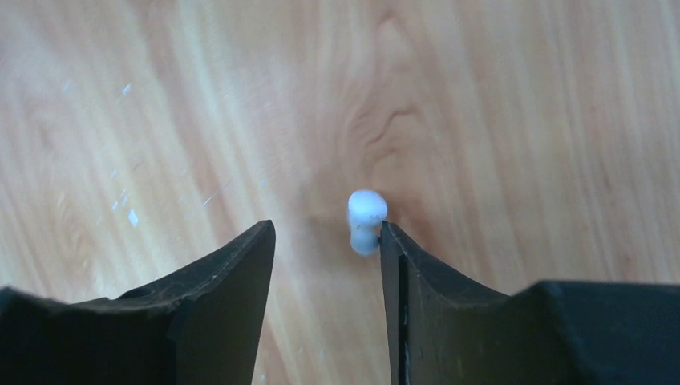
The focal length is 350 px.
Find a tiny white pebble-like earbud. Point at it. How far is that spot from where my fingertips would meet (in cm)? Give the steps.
Where the fingertips would meet: at (322, 232), depth ≈ 14.9 cm
Tiny white pebble-like earbud: at (366, 204), depth ≈ 15.4 cm
Forward = object depth - fingertip depth = 15.4 - 14.9 = 0.5 cm
Right of the fingertips ≈ 2.0 cm
Down from the fingertips ≈ -1.2 cm
Straight-line distance = √(forward² + right² + down²) = √(0.5² + 2.0² + (-1.2)²) = 2.4 cm
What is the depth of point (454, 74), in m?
0.142
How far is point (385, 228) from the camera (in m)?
0.138
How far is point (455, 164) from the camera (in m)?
0.148
